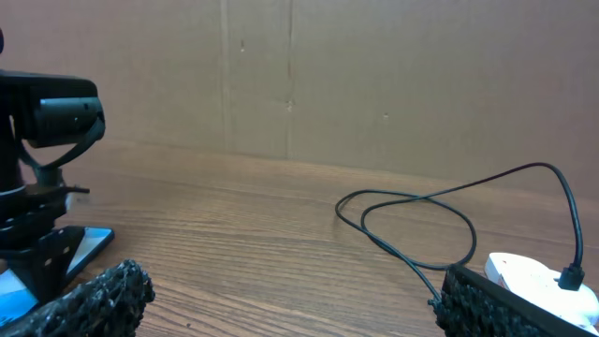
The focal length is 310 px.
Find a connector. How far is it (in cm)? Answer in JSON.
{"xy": [573, 274], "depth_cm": 27.5}
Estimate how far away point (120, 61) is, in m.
0.673
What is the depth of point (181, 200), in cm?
49.2
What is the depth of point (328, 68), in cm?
57.1
